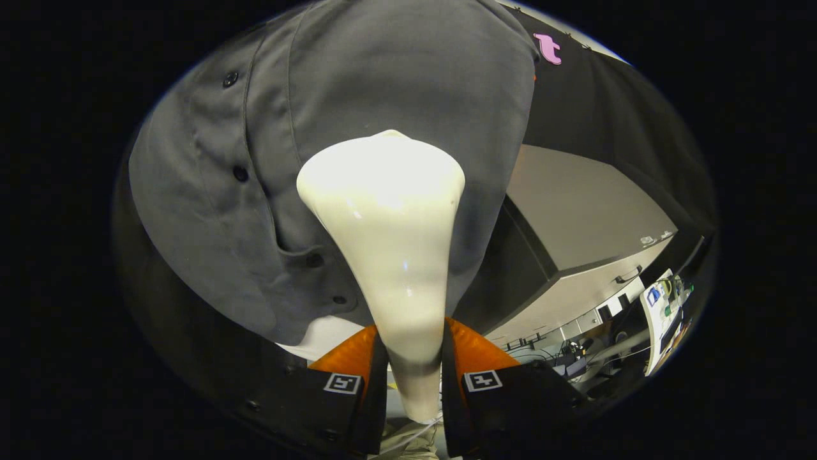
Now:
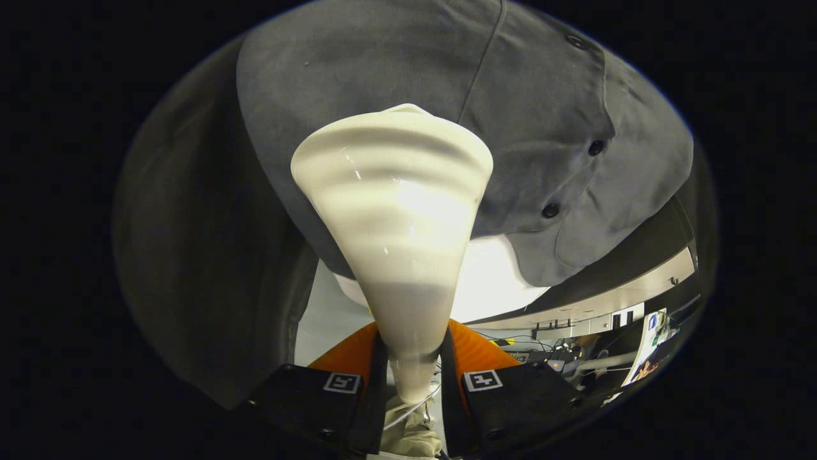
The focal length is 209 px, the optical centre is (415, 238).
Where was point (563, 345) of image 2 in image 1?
[570, 344]
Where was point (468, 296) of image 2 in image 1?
hidden
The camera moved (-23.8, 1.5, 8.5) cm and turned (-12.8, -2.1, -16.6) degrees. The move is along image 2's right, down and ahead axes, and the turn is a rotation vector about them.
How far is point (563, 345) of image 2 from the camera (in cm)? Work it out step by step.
In image 1: (570, 344)
Lens distortion: too large to triangulate
Depth ≈ 114.3 cm
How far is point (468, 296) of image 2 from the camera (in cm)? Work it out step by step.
In image 1: hidden, so can't triangulate
Depth ≈ 28.8 cm
